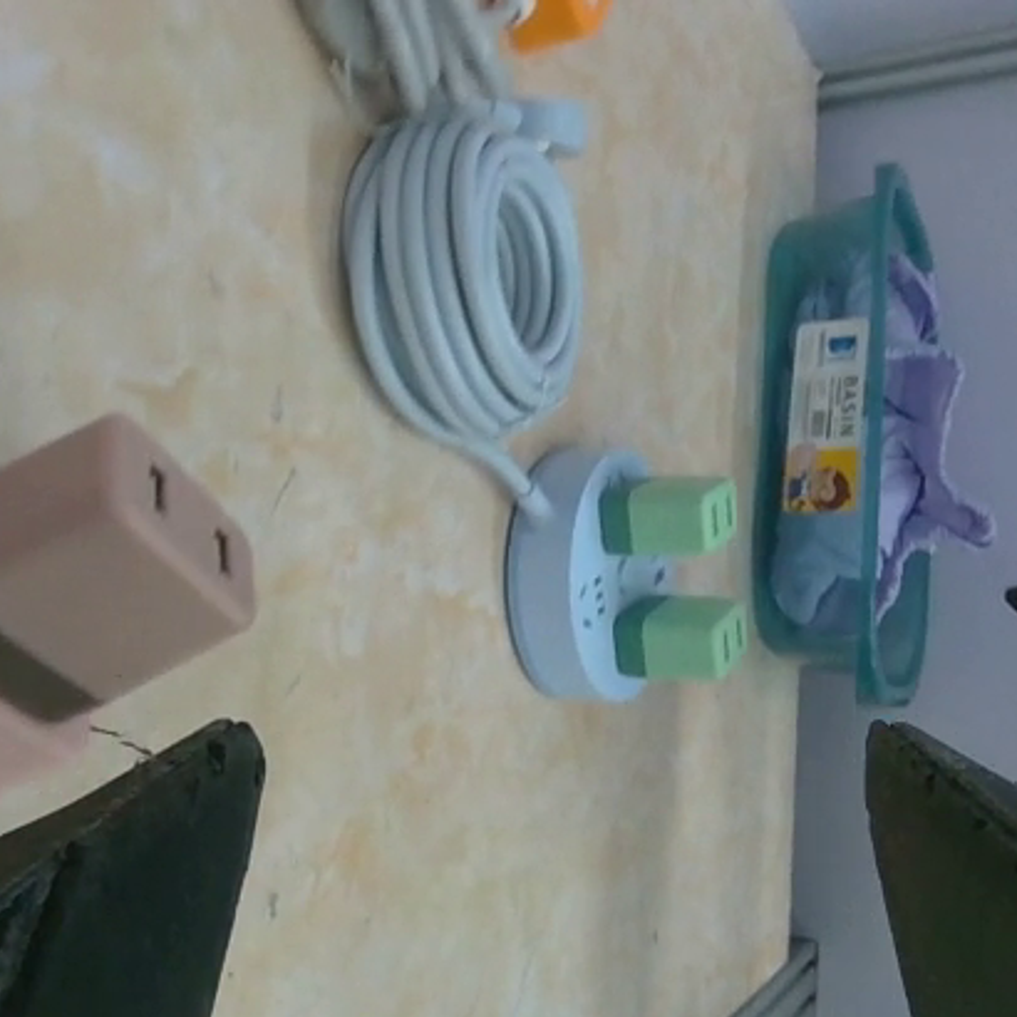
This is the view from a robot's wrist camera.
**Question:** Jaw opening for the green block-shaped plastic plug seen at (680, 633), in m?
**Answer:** I'd estimate 0.035m.

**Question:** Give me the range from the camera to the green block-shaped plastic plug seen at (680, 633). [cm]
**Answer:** Depth: 44.3cm.

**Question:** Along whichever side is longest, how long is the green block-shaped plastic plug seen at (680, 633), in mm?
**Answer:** It's 56mm long.

